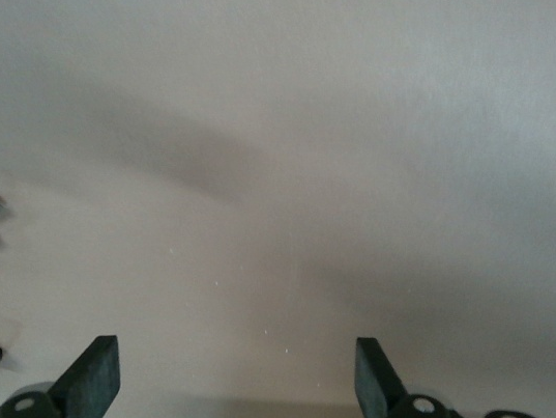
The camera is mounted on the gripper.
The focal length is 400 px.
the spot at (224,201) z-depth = 10.9 in.
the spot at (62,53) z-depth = 9.3 in.
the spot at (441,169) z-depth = 10.6 in.
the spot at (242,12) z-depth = 9.1 in.
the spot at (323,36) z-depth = 9.3 in.
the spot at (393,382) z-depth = 4.7 in.
